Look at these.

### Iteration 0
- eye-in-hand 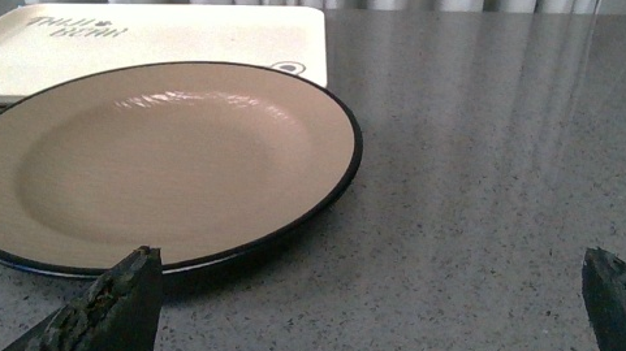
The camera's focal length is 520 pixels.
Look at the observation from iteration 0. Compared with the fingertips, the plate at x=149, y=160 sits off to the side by 0.118 metres left.

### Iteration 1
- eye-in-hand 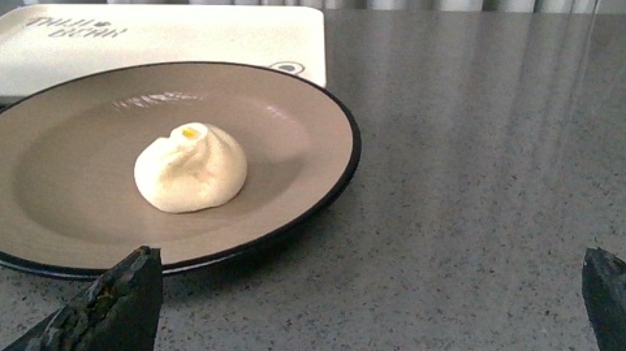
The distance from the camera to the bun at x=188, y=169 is 0.263 metres.
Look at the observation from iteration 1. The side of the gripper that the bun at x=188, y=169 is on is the left.
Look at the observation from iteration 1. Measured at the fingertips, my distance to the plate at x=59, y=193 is 0.248 metres.
